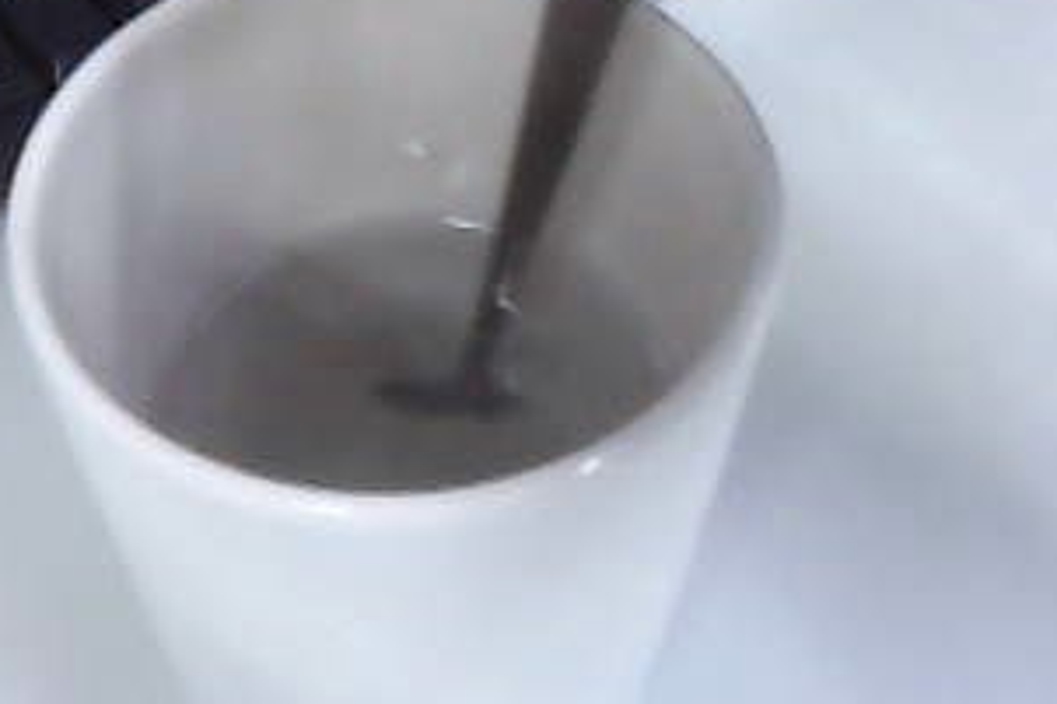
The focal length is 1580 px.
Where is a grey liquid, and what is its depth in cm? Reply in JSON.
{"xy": [278, 387], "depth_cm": 22.2}
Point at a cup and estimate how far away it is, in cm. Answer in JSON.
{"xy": [407, 667], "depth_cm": 17.5}
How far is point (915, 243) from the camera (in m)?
0.338
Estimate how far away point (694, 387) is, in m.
0.158
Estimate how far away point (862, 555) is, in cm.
29.0
